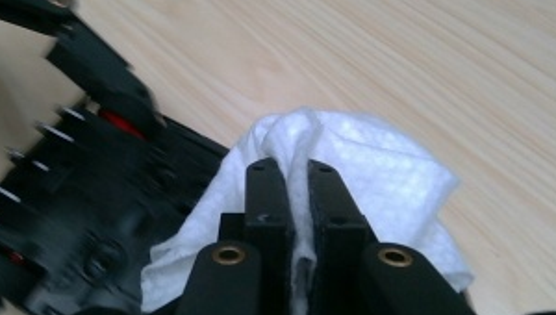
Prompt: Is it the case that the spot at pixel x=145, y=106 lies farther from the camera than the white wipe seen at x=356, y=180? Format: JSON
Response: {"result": true}

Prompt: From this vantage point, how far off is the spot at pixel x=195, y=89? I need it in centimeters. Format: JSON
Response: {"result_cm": 19}

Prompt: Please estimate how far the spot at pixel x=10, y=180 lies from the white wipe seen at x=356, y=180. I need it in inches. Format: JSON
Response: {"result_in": 4}

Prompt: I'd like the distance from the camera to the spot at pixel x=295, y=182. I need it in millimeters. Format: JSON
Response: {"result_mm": 89}

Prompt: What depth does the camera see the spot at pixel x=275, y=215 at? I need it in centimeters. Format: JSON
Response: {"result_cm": 7}

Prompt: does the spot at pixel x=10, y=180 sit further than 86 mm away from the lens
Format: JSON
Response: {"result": true}

